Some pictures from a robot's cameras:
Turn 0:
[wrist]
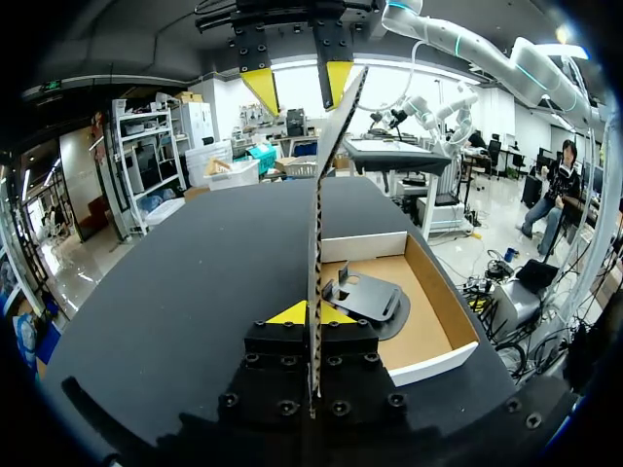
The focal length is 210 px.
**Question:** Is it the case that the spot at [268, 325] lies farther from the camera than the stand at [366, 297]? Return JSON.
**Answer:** {"answer": false}

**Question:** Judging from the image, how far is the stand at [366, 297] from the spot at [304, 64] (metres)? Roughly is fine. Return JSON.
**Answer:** {"answer_m": 5.2}

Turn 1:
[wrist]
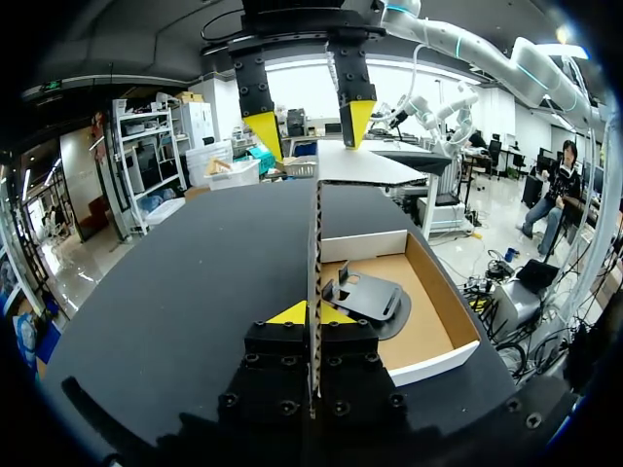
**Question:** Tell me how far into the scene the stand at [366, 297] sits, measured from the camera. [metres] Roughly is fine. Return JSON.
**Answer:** {"answer_m": 0.2}

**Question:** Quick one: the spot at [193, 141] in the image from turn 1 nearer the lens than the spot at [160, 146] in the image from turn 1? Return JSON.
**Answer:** {"answer": false}

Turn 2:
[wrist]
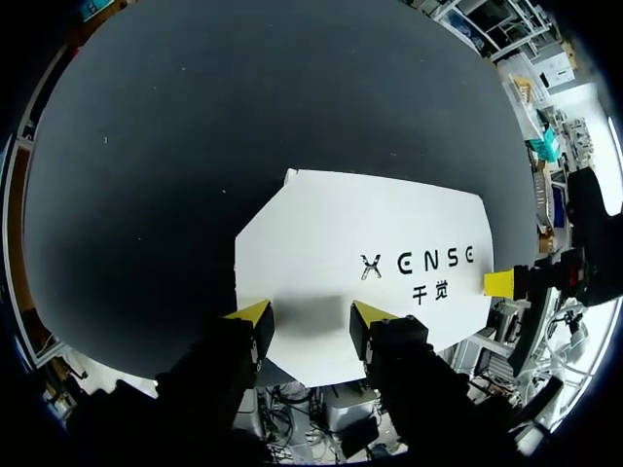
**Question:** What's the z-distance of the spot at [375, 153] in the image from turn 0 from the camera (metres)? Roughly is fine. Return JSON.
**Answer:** {"answer_m": 1.2}

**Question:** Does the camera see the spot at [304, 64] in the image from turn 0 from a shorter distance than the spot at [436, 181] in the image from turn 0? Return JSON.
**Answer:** {"answer": false}

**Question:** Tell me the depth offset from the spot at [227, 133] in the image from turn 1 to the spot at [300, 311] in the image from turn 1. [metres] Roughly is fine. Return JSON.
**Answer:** {"answer_m": -4.2}

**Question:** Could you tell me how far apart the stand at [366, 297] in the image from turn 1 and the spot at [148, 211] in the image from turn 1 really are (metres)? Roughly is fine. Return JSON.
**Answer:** {"answer_m": 3.3}

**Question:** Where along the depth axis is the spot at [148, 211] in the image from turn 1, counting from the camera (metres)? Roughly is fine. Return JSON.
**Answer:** {"answer_m": 2.3}

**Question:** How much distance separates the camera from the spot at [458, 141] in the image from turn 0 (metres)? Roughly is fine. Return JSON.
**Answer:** {"answer_m": 1.3}

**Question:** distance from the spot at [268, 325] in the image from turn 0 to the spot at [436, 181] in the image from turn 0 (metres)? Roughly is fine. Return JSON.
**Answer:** {"answer_m": 1.5}

